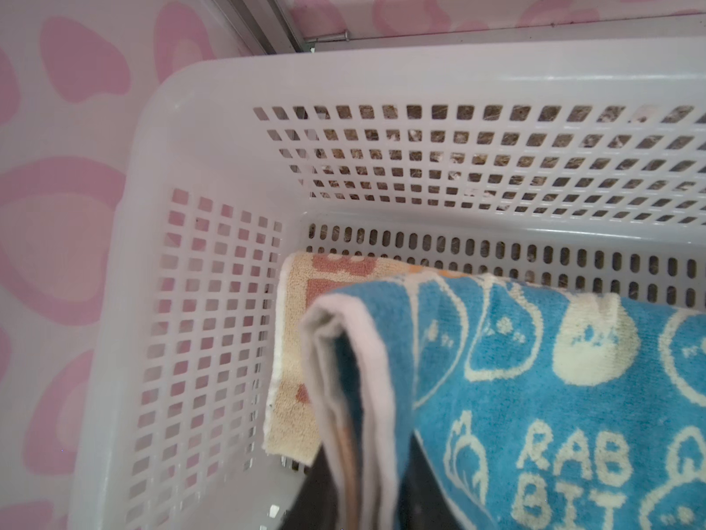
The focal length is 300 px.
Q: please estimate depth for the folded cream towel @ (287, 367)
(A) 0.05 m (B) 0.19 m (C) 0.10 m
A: (B) 0.19 m
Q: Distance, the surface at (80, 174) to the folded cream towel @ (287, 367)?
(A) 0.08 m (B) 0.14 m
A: (B) 0.14 m
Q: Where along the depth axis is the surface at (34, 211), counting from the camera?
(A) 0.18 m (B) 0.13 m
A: (B) 0.13 m
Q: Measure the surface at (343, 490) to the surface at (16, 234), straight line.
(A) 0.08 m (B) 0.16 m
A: (B) 0.16 m
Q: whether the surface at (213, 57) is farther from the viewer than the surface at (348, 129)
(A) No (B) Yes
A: (B) Yes
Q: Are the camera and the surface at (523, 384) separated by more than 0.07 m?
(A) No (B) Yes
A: (B) Yes
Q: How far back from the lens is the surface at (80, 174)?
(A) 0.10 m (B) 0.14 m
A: (B) 0.14 m
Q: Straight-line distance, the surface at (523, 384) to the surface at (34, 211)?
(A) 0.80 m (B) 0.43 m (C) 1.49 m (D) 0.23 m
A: (D) 0.23 m
